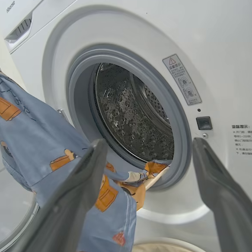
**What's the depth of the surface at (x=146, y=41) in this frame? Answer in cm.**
32.4 cm, roughly.

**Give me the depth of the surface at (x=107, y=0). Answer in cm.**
Close to 32.2 cm.

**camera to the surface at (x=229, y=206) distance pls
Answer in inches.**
2.8 in from the camera.

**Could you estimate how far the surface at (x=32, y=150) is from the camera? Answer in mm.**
Its depth is about 262 mm.

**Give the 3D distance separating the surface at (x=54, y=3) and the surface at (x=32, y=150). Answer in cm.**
~30.1 cm

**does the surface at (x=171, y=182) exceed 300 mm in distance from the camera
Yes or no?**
Yes.

